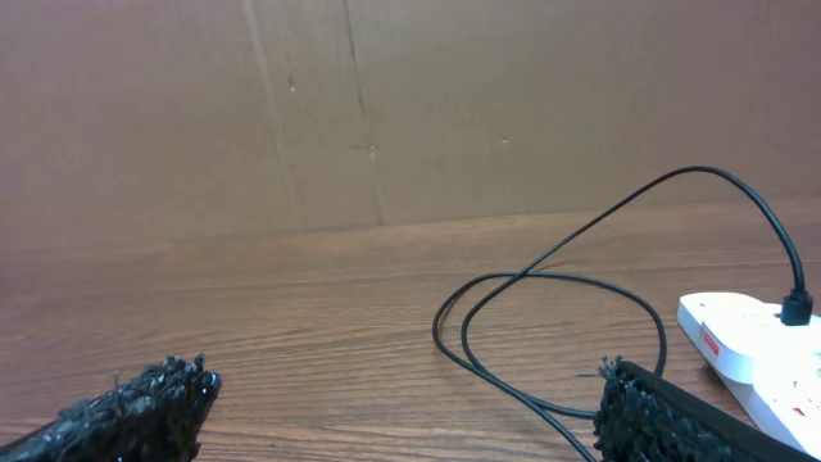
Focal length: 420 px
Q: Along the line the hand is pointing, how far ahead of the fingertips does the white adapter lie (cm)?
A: 13.2
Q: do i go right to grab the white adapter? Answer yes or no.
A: Yes
